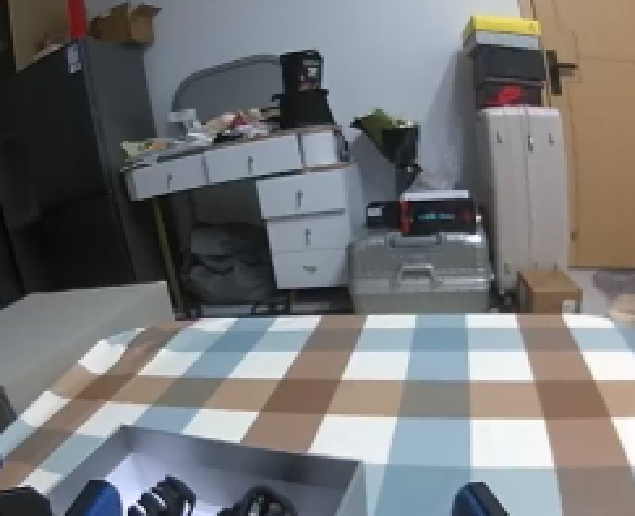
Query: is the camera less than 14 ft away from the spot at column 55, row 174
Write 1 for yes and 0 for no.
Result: 1
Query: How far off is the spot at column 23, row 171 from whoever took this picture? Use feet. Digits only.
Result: 6.9
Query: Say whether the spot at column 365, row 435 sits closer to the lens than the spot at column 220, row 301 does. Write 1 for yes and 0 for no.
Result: 1
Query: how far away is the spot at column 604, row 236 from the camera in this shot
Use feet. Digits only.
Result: 6.4
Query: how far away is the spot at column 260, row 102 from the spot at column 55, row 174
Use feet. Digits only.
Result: 3.4
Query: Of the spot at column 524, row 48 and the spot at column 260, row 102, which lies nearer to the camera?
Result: spot at column 524, row 48
